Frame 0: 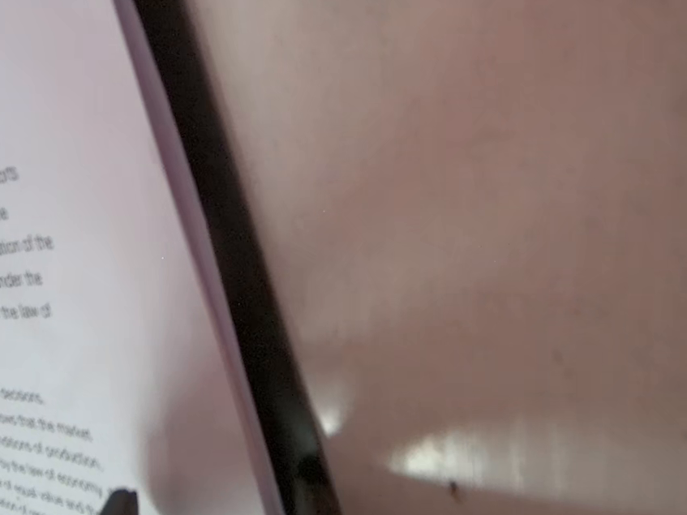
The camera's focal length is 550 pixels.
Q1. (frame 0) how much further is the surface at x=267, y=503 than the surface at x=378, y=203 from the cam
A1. Around 2.1 centimeters, I think.

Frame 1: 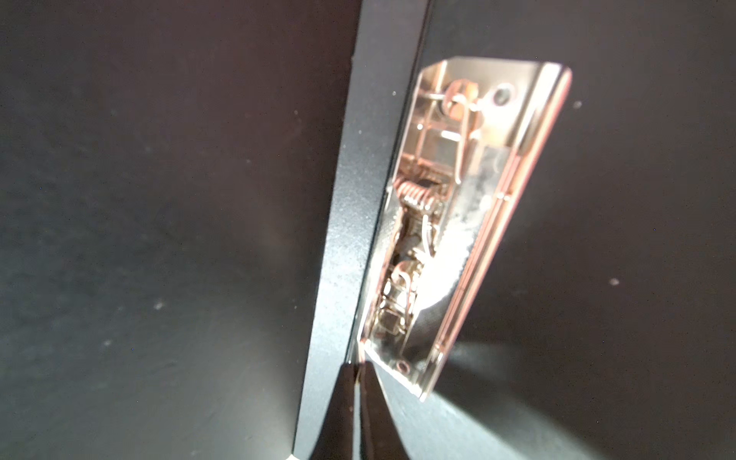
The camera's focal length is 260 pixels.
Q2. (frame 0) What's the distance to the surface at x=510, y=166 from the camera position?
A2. Approximately 7.1 centimeters.

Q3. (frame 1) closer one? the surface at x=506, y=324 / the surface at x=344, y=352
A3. The surface at x=506, y=324 is in front.

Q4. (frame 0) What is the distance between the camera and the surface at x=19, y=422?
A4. 11.1 centimeters or so.

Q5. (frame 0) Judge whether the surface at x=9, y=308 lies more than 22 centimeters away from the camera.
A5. no

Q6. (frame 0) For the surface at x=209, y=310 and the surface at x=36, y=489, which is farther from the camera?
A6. The farther one is the surface at x=36, y=489.

